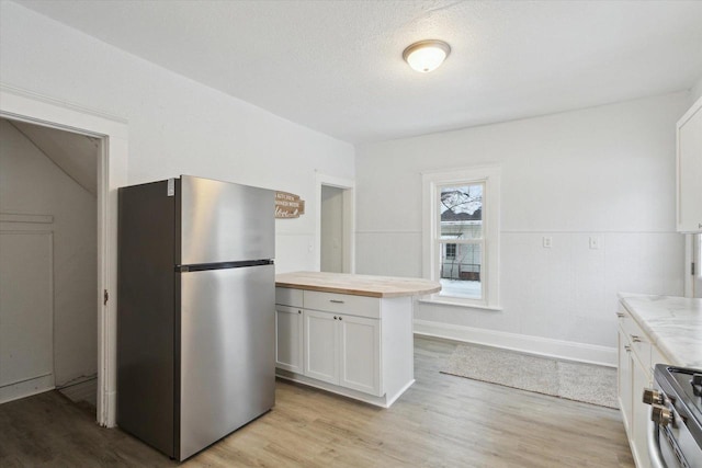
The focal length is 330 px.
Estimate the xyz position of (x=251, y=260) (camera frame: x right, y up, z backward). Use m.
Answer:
(-0.69, -0.18, -2.31)

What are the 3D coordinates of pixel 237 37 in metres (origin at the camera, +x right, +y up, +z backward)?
(-0.74, 1.28, -2.17)

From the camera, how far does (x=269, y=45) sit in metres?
2.26

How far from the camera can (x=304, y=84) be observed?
2.88 m

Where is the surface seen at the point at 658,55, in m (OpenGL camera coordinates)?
(2.17, 1.26, -2.35)

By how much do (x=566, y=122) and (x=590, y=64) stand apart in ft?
3.62

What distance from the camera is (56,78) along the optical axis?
2016mm

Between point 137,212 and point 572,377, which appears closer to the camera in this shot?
point 137,212

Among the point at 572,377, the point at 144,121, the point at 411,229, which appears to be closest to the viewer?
the point at 144,121

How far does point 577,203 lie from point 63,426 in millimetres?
4710

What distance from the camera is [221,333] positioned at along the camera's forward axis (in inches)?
82.5

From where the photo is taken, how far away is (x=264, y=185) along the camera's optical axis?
351cm

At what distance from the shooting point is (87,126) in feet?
7.00

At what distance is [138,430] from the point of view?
6.88ft

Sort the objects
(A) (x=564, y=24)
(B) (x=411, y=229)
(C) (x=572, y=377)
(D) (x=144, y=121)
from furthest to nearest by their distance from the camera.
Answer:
(B) (x=411, y=229), (C) (x=572, y=377), (D) (x=144, y=121), (A) (x=564, y=24)

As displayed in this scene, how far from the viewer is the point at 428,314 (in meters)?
4.29

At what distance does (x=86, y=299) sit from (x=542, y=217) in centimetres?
459

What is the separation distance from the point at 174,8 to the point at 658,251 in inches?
168

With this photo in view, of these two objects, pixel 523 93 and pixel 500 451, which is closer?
pixel 500 451

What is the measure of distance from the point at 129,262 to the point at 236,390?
1091mm

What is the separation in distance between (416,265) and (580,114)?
95.1 inches

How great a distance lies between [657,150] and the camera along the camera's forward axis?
309cm

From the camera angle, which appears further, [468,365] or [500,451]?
[468,365]
